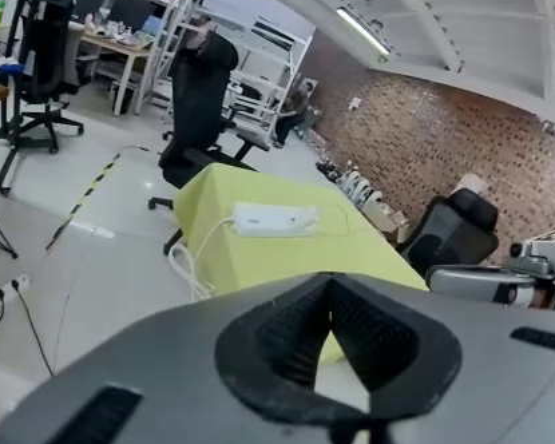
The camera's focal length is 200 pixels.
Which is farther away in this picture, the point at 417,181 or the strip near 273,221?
point at 417,181
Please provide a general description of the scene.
The scene shows an indoor workspace with a glossy pale floor, office chairs, desks and white shelving. A table draped in a yellow-green cloth stands in the middle, and a brick wall runs along the right side. Dark gripper parts occupy the foreground.
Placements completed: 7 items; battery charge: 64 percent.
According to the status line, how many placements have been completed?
7 items
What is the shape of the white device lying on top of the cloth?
The white device is an elongated rectangular block.
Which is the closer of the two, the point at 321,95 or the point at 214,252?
point at 214,252
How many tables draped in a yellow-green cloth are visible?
One
